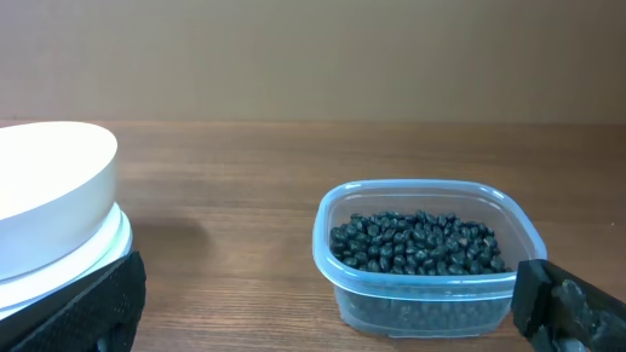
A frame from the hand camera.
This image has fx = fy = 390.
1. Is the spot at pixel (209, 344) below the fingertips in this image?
Yes
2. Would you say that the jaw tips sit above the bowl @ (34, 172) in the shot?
No
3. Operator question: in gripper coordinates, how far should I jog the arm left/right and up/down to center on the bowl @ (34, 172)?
Left: 29.5 cm / down: 12.0 cm
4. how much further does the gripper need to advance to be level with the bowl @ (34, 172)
25.4 cm
